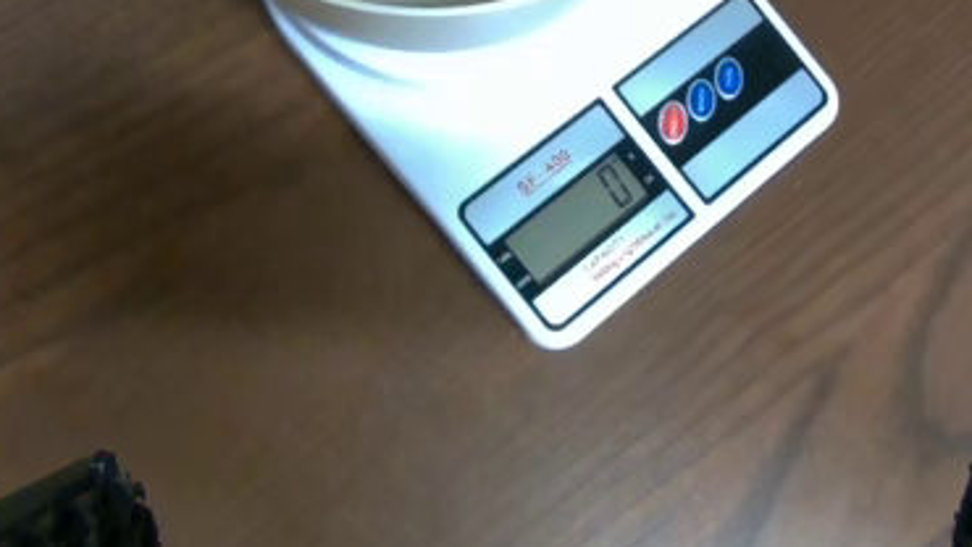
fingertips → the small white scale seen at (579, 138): 22.1 cm
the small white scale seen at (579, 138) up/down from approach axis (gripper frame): down: 3.8 cm
